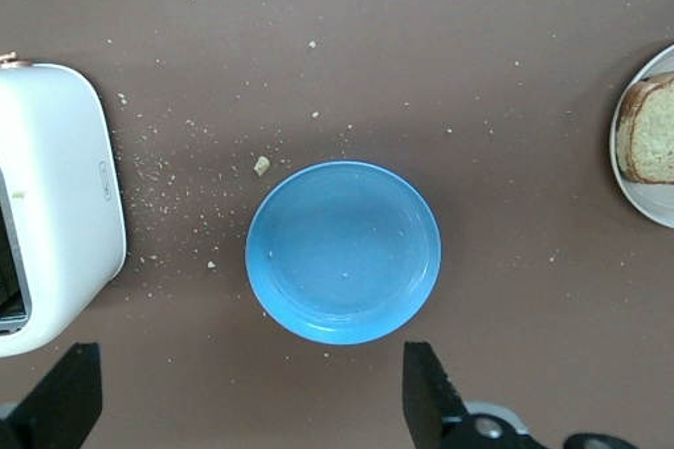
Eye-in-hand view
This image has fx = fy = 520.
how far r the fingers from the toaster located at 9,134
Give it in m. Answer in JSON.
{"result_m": 0.286}

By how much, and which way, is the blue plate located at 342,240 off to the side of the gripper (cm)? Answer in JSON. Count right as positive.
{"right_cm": 6.8}

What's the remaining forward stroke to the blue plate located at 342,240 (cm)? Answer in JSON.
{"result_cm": 37.1}

